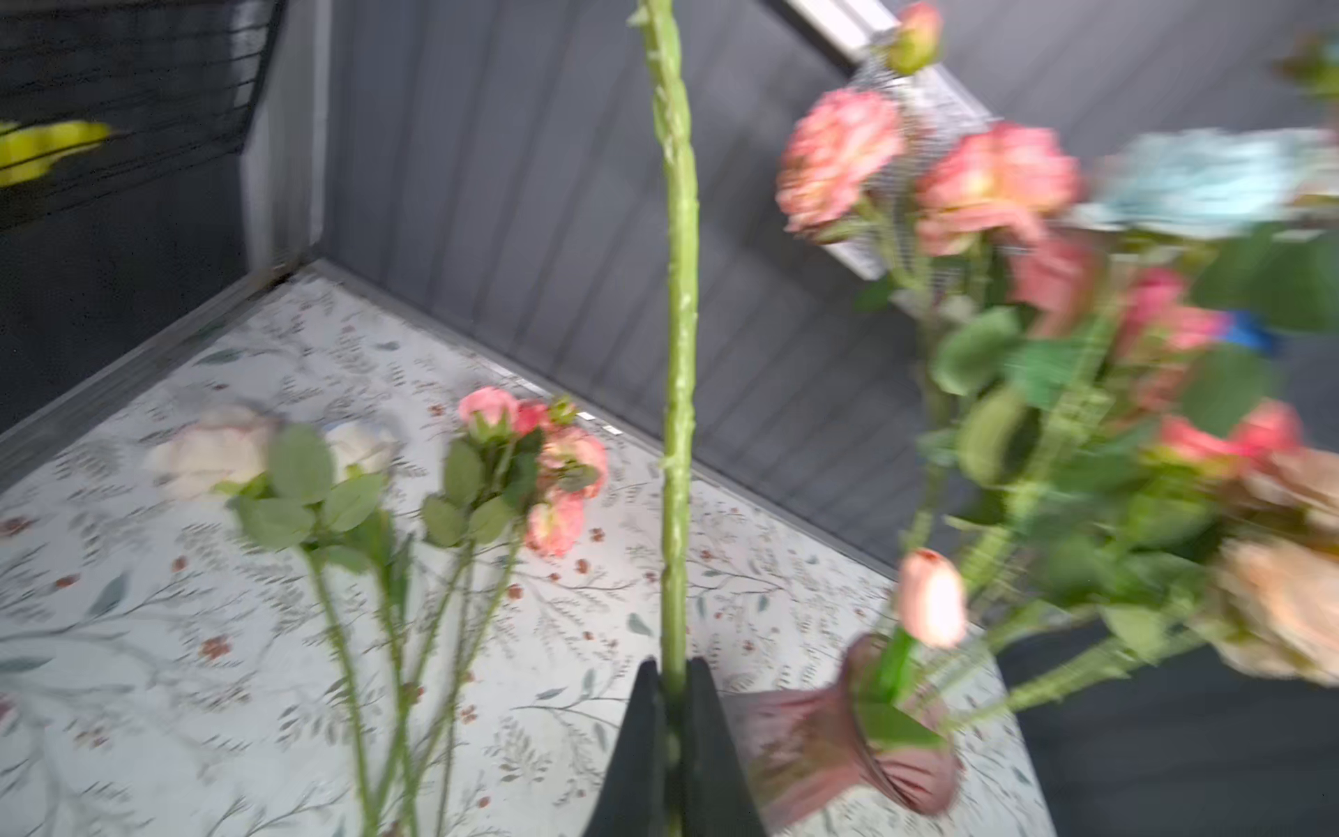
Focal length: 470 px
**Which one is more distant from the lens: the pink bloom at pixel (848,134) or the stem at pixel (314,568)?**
stem

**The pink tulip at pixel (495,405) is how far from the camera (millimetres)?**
486

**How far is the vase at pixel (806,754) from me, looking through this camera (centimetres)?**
32.8

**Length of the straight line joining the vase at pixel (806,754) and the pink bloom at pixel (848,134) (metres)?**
0.371

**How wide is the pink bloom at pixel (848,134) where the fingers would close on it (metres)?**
0.051

